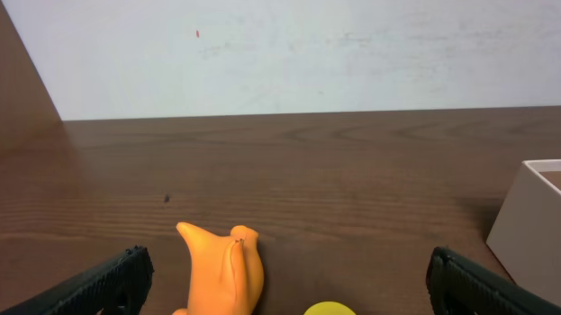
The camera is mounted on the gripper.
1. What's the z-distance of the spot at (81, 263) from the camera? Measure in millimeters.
~312 millimeters
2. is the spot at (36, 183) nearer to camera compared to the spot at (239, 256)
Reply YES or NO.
NO
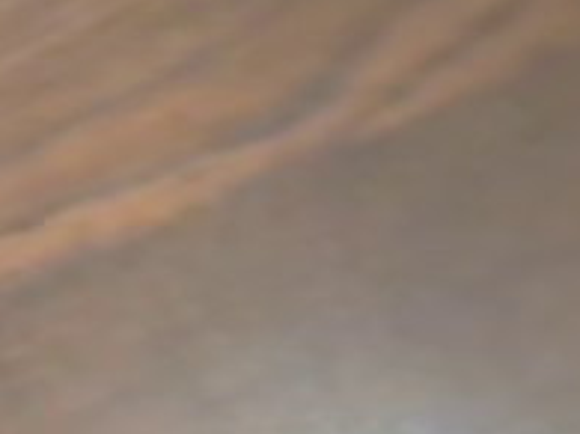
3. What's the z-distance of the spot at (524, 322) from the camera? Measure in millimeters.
~316 millimeters
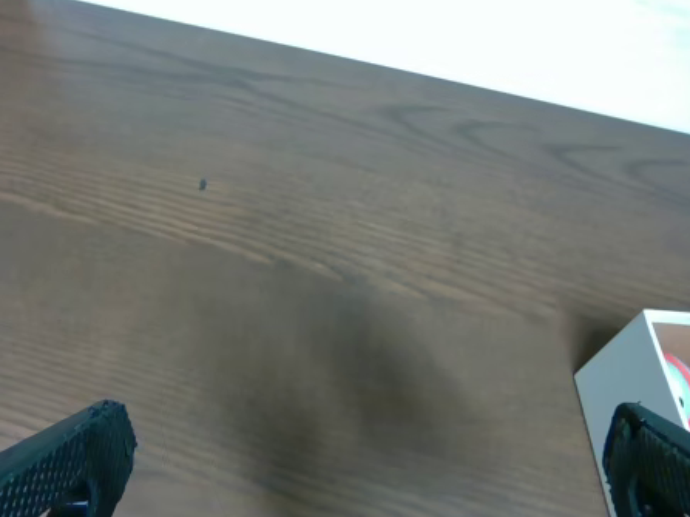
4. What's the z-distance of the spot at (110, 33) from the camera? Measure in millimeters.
~628 millimeters
